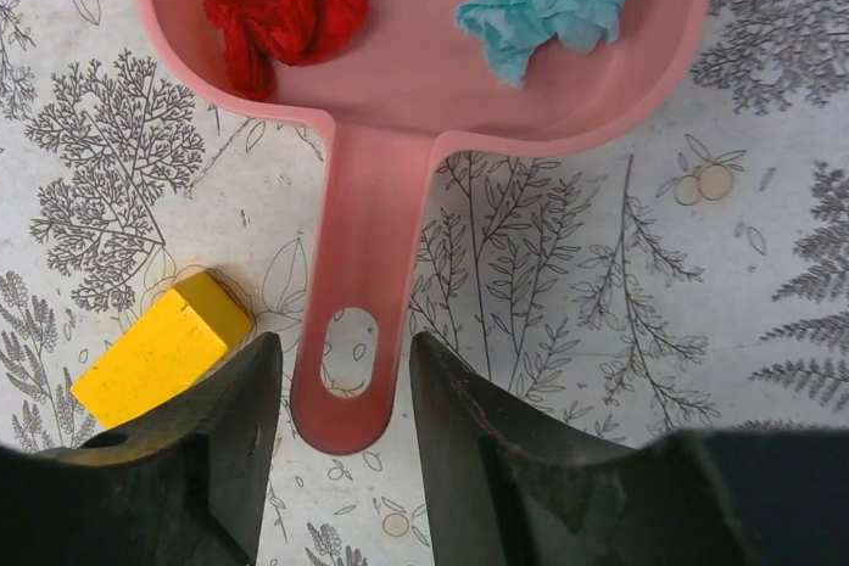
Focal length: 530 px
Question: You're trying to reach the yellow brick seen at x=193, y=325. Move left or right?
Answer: left

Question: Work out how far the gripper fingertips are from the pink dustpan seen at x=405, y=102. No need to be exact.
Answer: approx. 74 mm

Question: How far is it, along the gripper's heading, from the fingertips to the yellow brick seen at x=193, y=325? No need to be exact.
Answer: approx. 6 mm

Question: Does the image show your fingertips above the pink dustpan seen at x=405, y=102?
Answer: no

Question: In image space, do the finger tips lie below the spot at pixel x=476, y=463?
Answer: no

